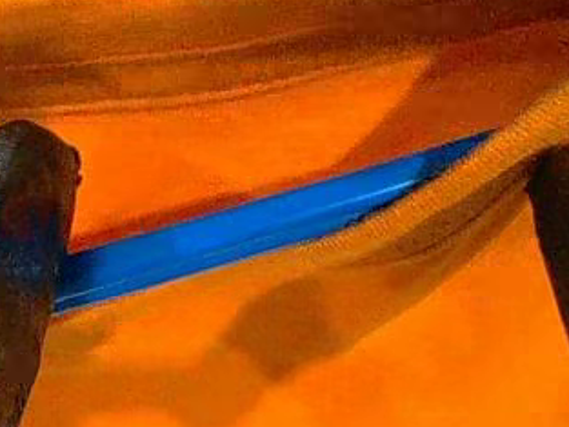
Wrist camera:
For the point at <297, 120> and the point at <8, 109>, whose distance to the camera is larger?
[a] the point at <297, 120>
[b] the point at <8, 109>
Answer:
a
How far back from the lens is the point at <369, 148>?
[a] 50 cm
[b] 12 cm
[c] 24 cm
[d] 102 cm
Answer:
b
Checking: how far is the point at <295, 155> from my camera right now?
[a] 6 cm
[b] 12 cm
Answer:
b
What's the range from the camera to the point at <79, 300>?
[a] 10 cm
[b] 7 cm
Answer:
a
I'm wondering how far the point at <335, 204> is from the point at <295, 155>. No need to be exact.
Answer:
2 cm
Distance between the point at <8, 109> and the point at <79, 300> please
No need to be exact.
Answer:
3 cm
